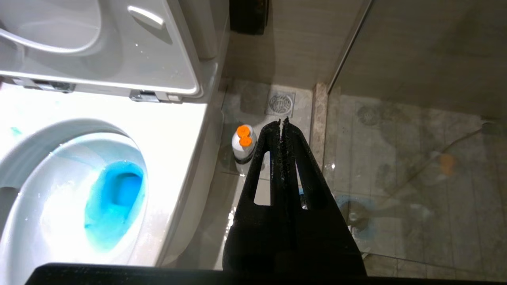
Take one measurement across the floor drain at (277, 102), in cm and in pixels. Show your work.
Real size: about 10.0 cm
Opposite edges: (267, 101), (293, 105)
Size in pixels = sqrt((293 - 267)^2 + (105 - 101)^2) = 26 px
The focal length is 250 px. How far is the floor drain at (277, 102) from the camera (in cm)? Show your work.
Depth = focal length * real size / size in pixels = 250 * 10.0 / 26 = 96.2 cm
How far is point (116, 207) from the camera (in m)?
0.616
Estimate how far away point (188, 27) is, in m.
0.380
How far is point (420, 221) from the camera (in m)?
0.796
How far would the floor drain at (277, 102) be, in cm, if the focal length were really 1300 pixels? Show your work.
Depth = focal length * real size / size in pixels = 1300 * 10.0 / 26 = 500.0 cm
